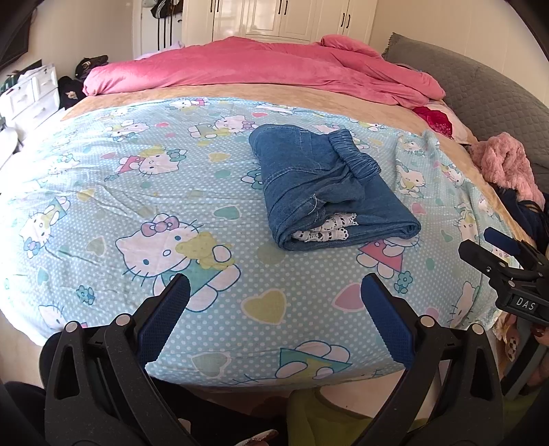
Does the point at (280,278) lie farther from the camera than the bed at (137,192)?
no
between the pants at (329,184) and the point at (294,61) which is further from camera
My answer is the point at (294,61).
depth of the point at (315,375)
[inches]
I'd estimate 5.9 in.
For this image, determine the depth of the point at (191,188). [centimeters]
I'd say 25.1 cm.
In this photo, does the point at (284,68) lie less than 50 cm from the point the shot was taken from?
no
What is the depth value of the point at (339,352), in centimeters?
Depth: 15.5 cm.
